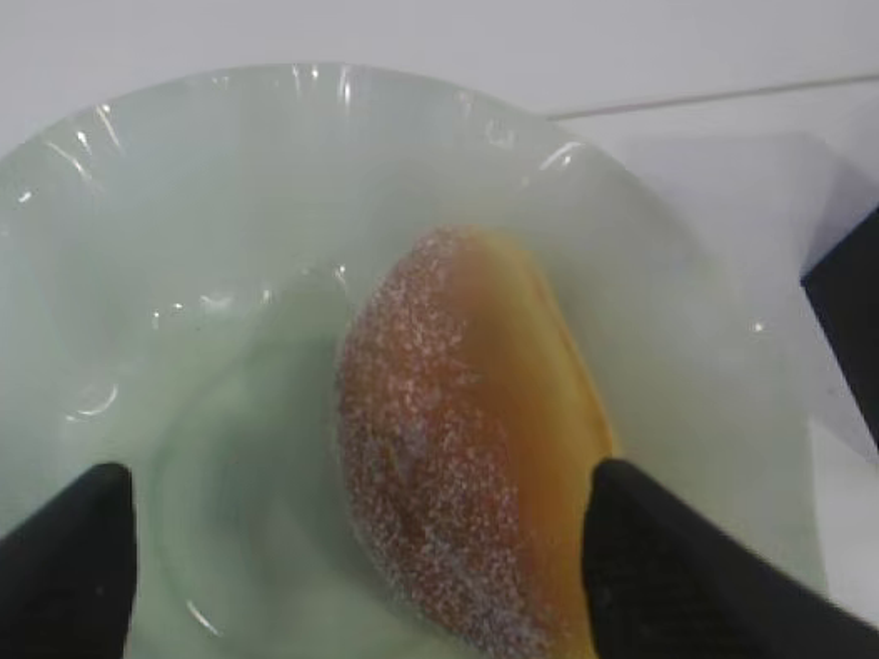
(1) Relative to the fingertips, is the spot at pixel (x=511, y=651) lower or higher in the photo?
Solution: lower
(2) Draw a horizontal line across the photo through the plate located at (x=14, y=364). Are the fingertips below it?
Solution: yes
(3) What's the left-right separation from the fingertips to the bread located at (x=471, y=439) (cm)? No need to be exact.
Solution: 2 centimeters to the right
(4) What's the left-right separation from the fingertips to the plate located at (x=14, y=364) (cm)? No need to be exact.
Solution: 9 centimeters to the left
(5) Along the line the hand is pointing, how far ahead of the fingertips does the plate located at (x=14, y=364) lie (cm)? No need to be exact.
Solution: around 9 centimeters
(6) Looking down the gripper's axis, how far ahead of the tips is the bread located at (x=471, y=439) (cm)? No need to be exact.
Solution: around 5 centimeters
